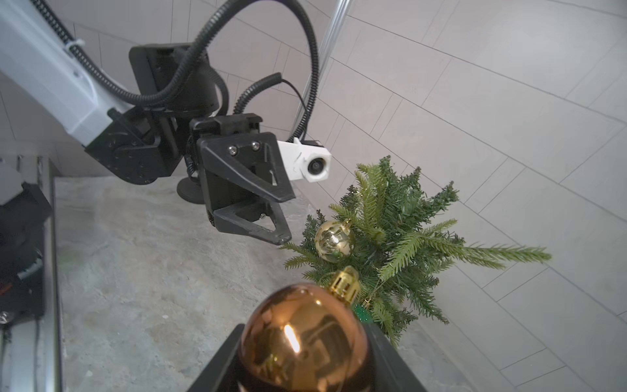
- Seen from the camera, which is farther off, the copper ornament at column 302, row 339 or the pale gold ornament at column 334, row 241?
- The pale gold ornament
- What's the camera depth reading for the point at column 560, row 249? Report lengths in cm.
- 45.7 centimeters
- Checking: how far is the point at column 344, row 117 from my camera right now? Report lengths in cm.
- 77.9 centimeters
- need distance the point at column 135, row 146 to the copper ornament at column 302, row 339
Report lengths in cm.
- 27.6 centimeters
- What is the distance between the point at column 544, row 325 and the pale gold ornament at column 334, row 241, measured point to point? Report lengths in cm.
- 56.4 centimeters
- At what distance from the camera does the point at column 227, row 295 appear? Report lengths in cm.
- 48.1 centimeters
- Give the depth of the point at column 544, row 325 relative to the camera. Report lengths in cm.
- 48.5 centimeters
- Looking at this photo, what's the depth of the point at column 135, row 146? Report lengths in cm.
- 24.5 centimeters
